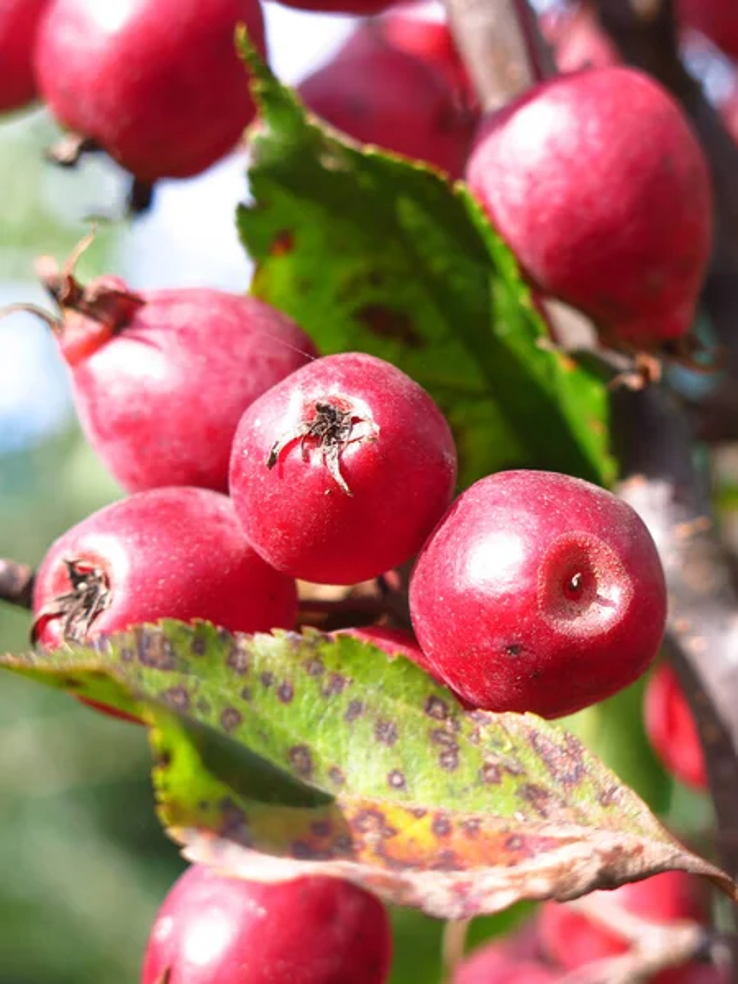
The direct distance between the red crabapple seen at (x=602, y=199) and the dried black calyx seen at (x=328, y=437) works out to 4.9 cm.
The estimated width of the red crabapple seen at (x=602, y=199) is 2.1 cm.
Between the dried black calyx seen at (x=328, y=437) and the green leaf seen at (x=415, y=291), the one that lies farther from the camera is the green leaf.
